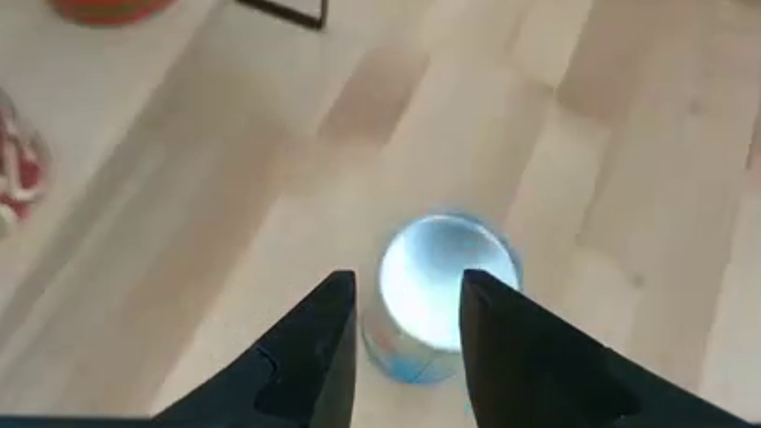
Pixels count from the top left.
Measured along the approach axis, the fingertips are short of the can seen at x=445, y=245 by 0.160 m.
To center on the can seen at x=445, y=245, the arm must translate right.
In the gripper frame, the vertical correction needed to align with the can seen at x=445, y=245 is 0.066 m down.
